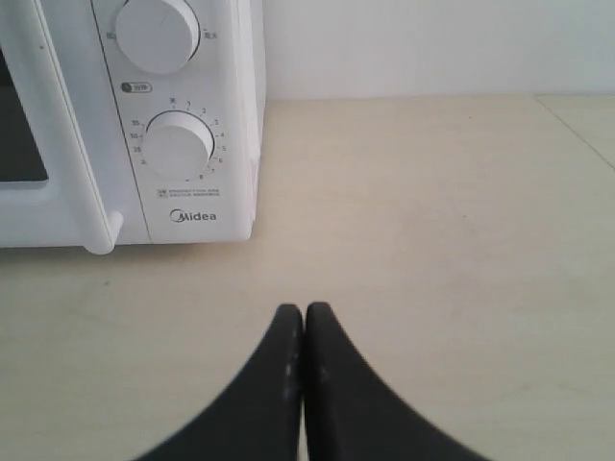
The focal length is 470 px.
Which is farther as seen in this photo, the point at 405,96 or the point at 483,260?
the point at 405,96

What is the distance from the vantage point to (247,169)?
367mm

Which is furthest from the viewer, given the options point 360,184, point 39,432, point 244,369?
point 360,184

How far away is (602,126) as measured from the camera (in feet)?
1.985

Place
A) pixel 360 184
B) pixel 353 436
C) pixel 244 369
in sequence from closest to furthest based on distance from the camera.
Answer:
pixel 353 436, pixel 244 369, pixel 360 184

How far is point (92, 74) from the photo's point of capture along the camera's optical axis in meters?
0.300

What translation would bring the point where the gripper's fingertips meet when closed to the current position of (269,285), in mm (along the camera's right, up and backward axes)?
(-28, -27, -250)

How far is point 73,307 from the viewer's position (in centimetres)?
35.1

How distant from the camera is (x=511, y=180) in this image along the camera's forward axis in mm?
500

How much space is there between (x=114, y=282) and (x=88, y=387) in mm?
93

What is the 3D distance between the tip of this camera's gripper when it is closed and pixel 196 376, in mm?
209

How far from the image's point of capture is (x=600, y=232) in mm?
427

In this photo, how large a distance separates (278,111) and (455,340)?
16.06 inches

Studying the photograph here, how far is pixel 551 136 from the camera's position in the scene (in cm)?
58.1

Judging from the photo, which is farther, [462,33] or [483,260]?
[462,33]

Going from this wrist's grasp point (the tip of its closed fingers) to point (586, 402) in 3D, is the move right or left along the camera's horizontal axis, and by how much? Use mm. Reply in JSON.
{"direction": "right", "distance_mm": 171}

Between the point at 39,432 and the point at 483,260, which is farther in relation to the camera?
the point at 483,260

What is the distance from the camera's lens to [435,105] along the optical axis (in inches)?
25.94

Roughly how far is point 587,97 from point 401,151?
334 millimetres

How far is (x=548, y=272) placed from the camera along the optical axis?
1.264 ft

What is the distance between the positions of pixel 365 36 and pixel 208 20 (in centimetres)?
38.1

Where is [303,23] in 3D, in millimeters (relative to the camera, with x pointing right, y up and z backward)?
(-3, 239, -608)

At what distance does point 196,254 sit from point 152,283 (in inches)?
1.74

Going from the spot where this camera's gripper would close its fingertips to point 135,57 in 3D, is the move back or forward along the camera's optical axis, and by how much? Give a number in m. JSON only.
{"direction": "forward", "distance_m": 0.162}

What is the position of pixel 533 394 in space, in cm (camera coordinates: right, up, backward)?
(14.1, -11.3, -29.5)

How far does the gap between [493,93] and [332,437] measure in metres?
0.695

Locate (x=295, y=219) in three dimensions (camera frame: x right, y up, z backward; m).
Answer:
(-0.010, -0.008, -0.442)
